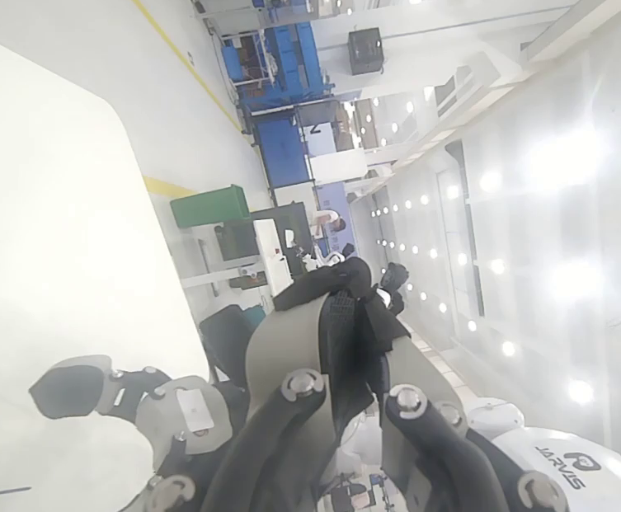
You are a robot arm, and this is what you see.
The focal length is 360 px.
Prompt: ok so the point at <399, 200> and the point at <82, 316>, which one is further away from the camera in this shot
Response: Looking at the point at <399, 200> and the point at <82, 316>, the one further back is the point at <399, 200>.

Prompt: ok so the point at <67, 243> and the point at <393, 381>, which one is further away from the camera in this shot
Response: Looking at the point at <67, 243> and the point at <393, 381>, the one further back is the point at <67, 243>.

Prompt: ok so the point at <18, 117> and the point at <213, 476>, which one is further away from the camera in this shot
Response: Looking at the point at <18, 117> and the point at <213, 476>, the one further back is the point at <18, 117>.

